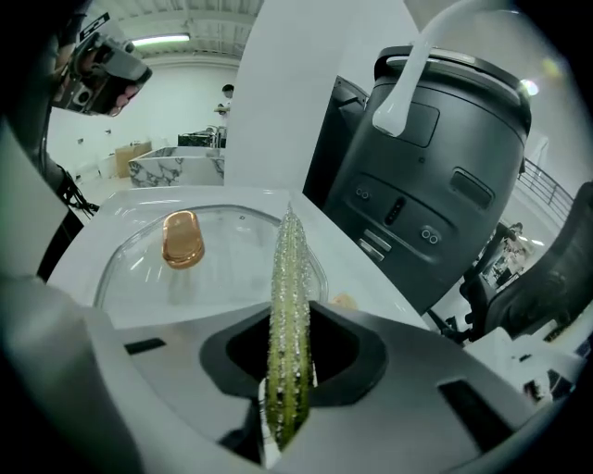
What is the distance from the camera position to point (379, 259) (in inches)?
16.12

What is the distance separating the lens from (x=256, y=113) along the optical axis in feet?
0.86

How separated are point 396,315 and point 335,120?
33.35 inches

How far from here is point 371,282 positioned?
176 mm

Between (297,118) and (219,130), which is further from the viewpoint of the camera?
(219,130)

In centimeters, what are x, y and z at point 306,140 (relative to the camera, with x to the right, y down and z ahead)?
(2.4, -26.0, 34.9)

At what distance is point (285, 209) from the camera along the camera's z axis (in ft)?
1.03

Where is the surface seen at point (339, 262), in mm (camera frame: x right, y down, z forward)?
(64, 45, 204)

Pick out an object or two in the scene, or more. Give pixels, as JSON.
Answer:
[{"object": "amber knob", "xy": [182, 240]}]

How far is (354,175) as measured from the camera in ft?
1.46

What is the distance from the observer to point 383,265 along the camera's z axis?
0.40 meters

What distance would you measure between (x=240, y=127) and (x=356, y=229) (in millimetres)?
456

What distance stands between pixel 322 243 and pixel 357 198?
296mm

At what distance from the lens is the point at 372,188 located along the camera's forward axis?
39.7 centimetres

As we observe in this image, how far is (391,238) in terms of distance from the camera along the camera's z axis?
0.37 m

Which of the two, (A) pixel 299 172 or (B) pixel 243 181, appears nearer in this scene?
(B) pixel 243 181

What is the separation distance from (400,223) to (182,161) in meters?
0.84

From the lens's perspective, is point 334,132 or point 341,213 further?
point 334,132
